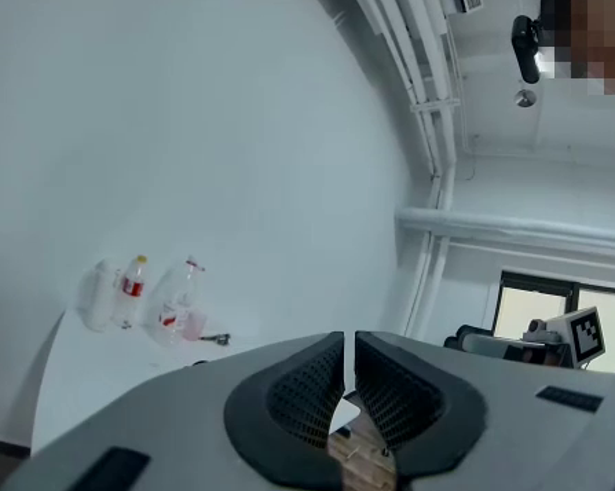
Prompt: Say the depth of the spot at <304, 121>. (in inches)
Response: Roughly 39.5 inches.

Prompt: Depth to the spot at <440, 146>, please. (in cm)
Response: Roughly 179.3 centimeters.

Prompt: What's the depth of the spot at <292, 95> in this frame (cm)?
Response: The camera is 91.4 centimeters from the spot at <292, 95>.

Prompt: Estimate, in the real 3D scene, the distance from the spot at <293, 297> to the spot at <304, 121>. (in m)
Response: Roughly 0.966 meters.

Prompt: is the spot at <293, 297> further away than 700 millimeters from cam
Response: Yes

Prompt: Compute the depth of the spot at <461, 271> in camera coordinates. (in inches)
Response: 70.9 inches from the camera.

